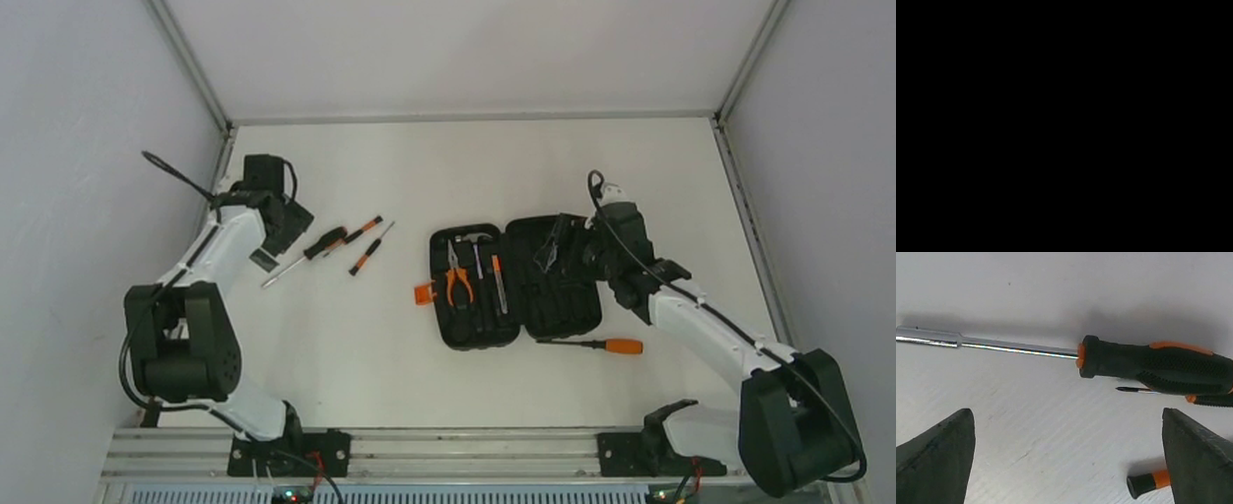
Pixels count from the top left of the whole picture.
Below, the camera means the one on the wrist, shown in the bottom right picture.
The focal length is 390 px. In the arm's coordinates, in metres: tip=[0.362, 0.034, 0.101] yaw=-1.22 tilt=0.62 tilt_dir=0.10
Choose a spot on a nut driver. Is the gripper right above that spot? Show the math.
Nut driver: pixel (1159, 365)
Spot straight below the gripper: (1044, 364)
Error right in the image ≈ 0.063 m
Error up in the image ≈ 0.003 m
Image right, in the arm's axes = (cos(yaw), sin(yaw)) = (cos(-1.22), sin(-1.22)) = (0.344, -0.939)
Image up, in the arm's axes = (-sin(yaw), cos(yaw)) = (0.939, 0.344)
Move = error right * image right + error up * image up = 0.063 * (0.344, -0.939) + 0.003 * (0.939, 0.344) = (0.024, -0.058) m
New position = tip + move = (0.362, 0.034) + (0.024, -0.058) = (0.386, -0.024) m
Distance to move = sqrt(0.024^2 + (-0.058)^2) = 0.063 m
Lined up (within 0.02 m)? 0.063 >= 0.02, so no
